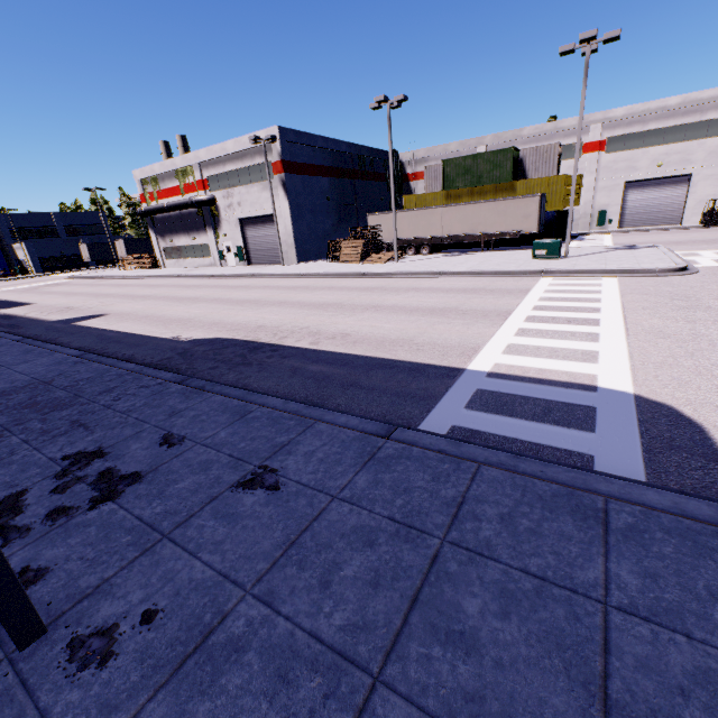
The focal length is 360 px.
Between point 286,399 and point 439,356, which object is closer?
point 286,399

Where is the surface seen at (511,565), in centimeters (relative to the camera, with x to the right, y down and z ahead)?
(128, 175, 303)

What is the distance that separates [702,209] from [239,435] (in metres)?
46.5

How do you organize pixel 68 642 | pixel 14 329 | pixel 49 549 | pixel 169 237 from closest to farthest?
pixel 68 642 < pixel 49 549 < pixel 14 329 < pixel 169 237

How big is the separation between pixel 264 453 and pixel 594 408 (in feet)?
16.8

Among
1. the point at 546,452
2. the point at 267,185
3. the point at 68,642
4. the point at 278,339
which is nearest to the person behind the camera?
the point at 68,642

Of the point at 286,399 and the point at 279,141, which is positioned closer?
the point at 286,399

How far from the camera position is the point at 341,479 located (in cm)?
426

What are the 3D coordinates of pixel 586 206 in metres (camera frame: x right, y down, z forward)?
(23.95, -16.02, 37.84)

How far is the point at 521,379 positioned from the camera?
6.92m

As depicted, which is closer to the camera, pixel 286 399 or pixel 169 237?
pixel 286 399

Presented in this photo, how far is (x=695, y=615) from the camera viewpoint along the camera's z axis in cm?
255

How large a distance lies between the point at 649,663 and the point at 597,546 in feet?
2.96

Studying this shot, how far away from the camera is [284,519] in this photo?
374cm

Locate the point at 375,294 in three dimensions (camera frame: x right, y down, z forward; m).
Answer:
(0.75, -2.98, 16.58)

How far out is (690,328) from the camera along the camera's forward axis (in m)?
8.73

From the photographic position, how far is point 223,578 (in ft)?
10.4

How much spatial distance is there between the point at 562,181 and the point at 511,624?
35.5 m

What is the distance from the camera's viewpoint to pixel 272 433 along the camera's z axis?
5379 mm

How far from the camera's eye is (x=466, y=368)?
7664 millimetres

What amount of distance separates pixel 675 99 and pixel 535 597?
46.8m

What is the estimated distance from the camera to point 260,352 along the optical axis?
392 inches

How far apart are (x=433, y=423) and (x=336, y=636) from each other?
3534 millimetres
